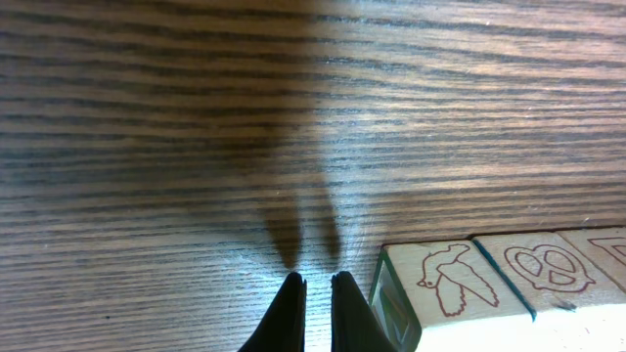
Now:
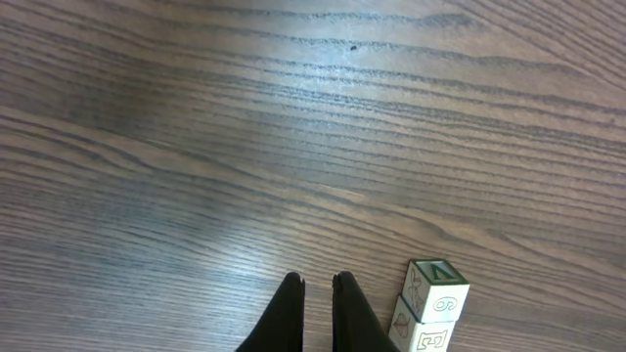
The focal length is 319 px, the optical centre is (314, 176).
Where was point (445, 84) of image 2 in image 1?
out of view
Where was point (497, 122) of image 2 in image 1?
out of view
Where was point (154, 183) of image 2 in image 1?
out of view
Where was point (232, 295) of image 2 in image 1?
out of view
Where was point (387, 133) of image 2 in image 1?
out of view
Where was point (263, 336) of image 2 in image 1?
on the gripper
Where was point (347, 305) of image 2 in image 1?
on the gripper
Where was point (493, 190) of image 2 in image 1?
out of view
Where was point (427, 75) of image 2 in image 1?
out of view
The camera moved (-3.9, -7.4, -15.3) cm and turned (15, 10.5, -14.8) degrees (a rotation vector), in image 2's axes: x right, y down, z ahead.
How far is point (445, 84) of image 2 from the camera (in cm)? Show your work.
Match in image 1: out of view, so can't triangulate
Depth by eye: about 19.0 cm
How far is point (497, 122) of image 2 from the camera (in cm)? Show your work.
Match in image 1: out of view, so can't triangulate
Depth by eye: about 20.5 cm
